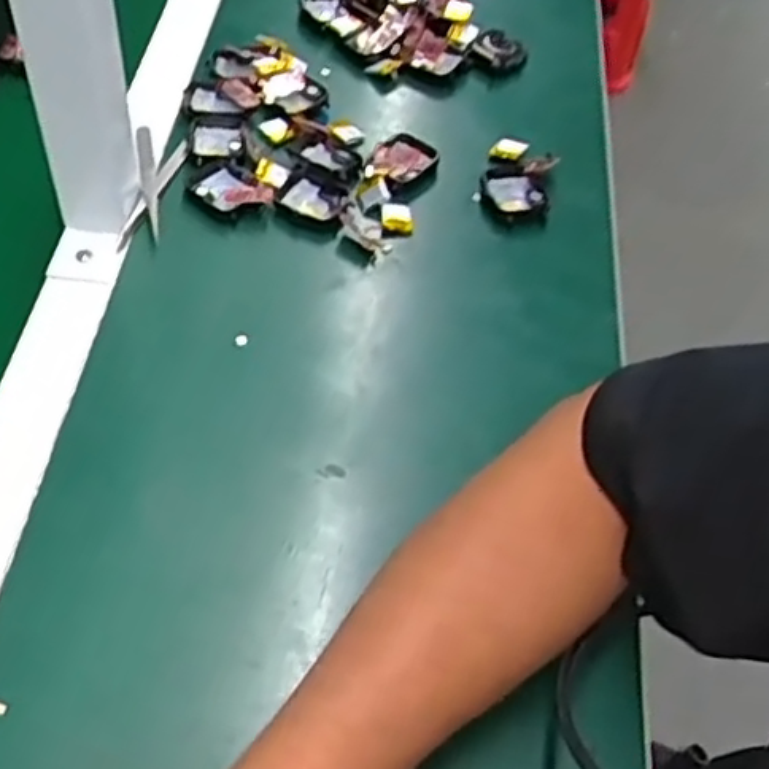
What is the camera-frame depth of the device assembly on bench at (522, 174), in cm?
61.7
